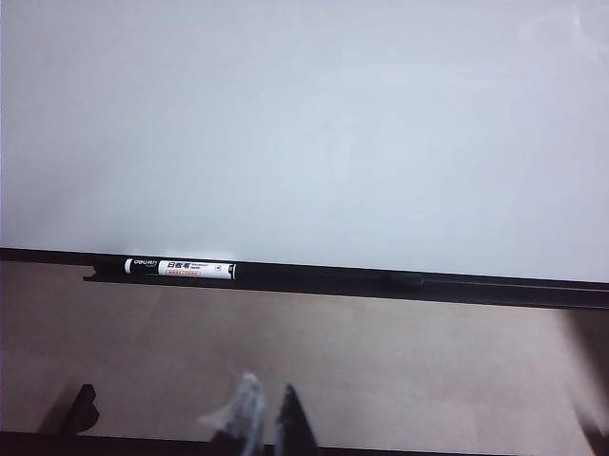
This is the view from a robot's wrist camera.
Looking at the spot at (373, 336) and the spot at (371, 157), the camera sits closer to the spot at (371, 157).
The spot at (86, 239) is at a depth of 17.2 inches.
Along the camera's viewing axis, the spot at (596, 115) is 13.4 inches out.
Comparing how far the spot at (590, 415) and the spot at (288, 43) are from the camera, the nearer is the spot at (288, 43).
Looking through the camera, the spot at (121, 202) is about 16.3 inches away.
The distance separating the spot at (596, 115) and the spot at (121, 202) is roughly 16.4 inches.
